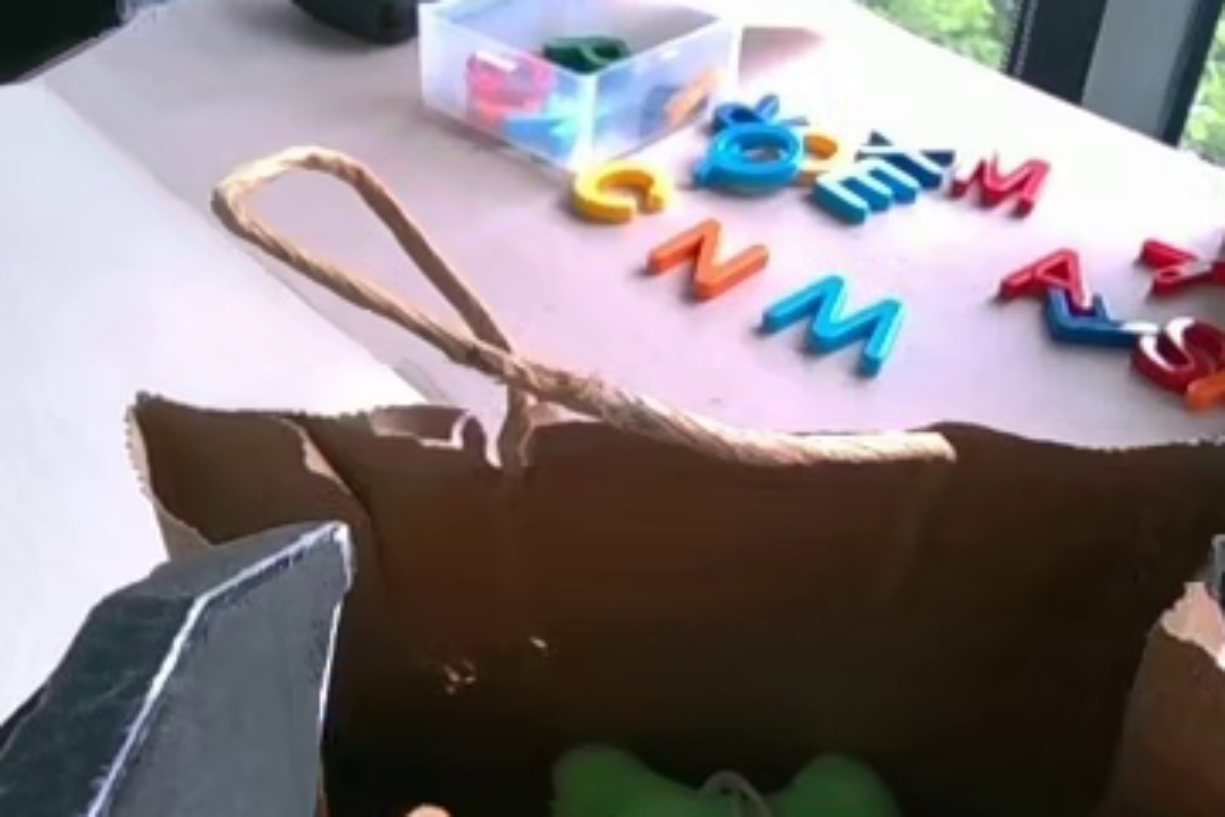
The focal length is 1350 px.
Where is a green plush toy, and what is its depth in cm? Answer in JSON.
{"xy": [838, 794], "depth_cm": 28.7}
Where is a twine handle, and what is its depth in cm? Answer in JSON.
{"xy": [777, 444], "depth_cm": 23.3}
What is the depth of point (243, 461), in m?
0.233
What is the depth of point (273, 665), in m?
0.089
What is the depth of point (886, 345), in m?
0.501
